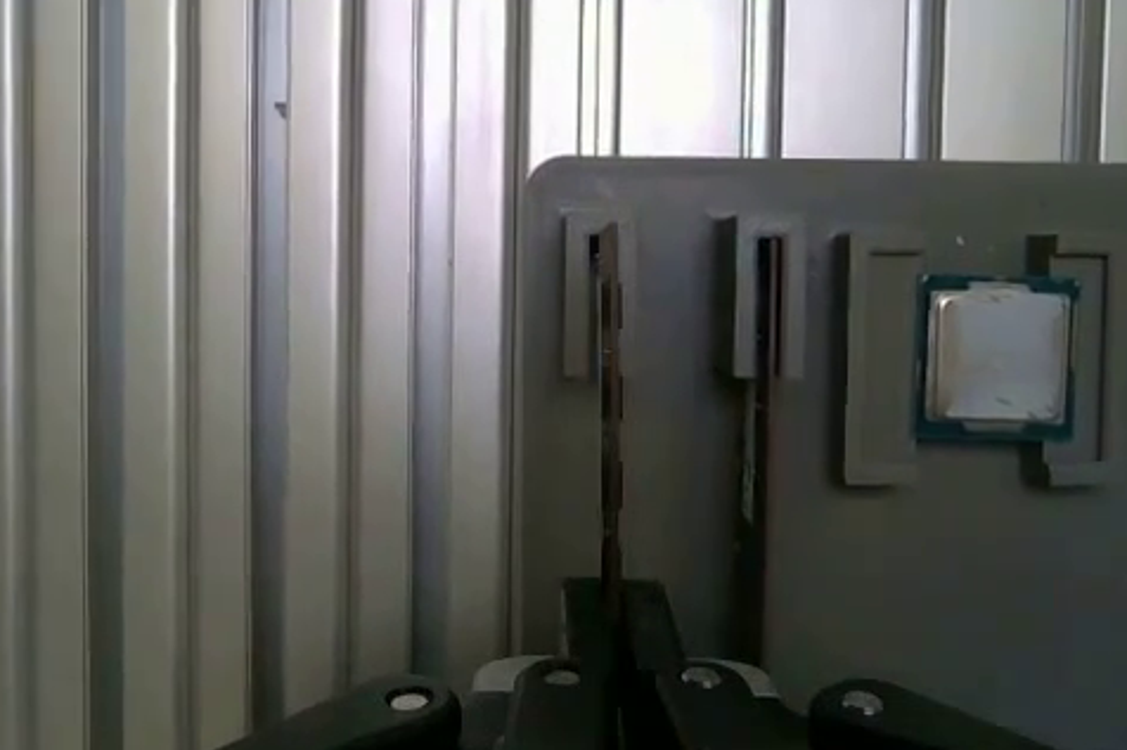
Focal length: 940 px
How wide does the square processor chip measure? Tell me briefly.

1.4 inches

